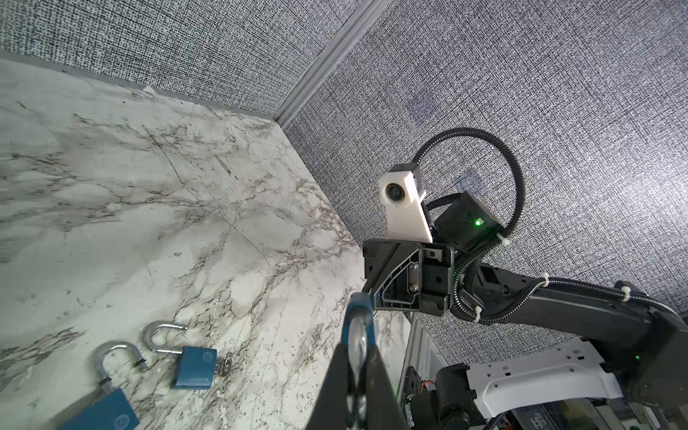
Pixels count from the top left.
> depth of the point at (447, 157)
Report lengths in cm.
Close to 65.2cm.
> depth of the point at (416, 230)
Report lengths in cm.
Close to 26.8cm.
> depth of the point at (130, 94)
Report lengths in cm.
Close to 38.7cm.
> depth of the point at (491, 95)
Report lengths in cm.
Close to 59.2cm.
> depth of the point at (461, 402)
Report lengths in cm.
Close to 40.3cm.
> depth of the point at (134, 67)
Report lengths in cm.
Close to 41.2cm.
